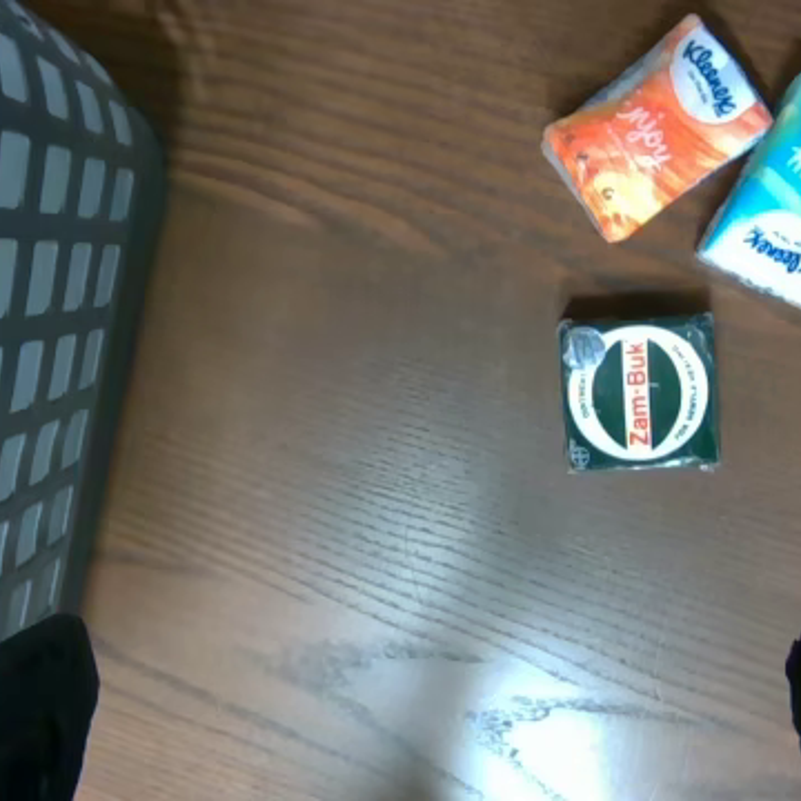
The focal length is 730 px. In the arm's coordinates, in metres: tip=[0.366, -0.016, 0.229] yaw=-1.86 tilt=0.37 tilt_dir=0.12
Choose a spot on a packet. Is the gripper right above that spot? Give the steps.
Packet: pixel (793, 225)
Where the gripper would land: (512, 412)
Offset right in the picture ≈ 0.105 m
Offset up in the picture ≈ 0.079 m
Picture right, in the arm's axes = (cos(yaw), sin(yaw)) = (cos(-1.86), sin(-1.86)) = (-0.285, -0.958)
Picture up, in the arm's axes = (-sin(yaw), cos(yaw)) = (0.958, -0.285)
Move = offset right × picture right + offset up × picture up = 0.105 × (-0.285, -0.958) + 0.079 × (0.958, -0.285) = (0.046, -0.123) m
New position = tip + move = (0.366, -0.016) + (0.046, -0.123) = (0.412, -0.139) m
Length of the move = √(0.046² + (-0.123)²) = 0.131 m
Lined up (within 0.02 m)? 0.131 ≥ 0.02, so no
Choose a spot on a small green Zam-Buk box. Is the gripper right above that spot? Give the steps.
Small green Zam-Buk box: pixel (639, 366)
Where the gripper would land: (512, 412)
Offset right in the picture ≈ 0.052 m
Offset up in the picture ≈ 0.025 m
Picture right, in the arm's axes = (cos(yaw), sin(yaw)) = (cos(-1.86), sin(-1.86)) = (-0.285, -0.958)
Picture up, in the arm's axes = (-sin(yaw), cos(yaw)) = (0.958, -0.285)
Move = offset right × picture right + offset up × picture up = 0.052 × (-0.285, -0.958) + 0.025 × (0.958, -0.285) = (0.009, -0.057) m
New position = tip + move = (0.366, -0.016) + (0.009, -0.057) = (0.375, -0.073) m
Length of the move = √(0.009² + (-0.057)²) = 0.058 m
Lined up (within 0.02 m)? 0.058 ≥ 0.02, so no
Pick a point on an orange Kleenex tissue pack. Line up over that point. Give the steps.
Orange Kleenex tissue pack: pixel (679, 114)
Where the gripper would land: (512, 412)
Offset right in the picture ≈ 0.061 m
Offset up in the picture ≈ 0.120 m
Picture right, in the arm's axes = (cos(yaw), sin(yaw)) = (cos(-1.86), sin(-1.86)) = (-0.285, -0.958)
Picture up, in the arm's axes = (-sin(yaw), cos(yaw)) = (0.958, -0.285)
Move = offset right × picture right + offset up × picture up = 0.061 × (-0.285, -0.958) + 0.120 × (0.958, -0.285) = (0.098, -0.093) m
New position = tip + move = (0.366, -0.016) + (0.098, -0.093) = (0.464, -0.109) m
Length of the move = √(0.098² + (-0.093)²) = 0.135 m
Already lined up (within 0.02 m)? 0.135 ≥ 0.02, so no
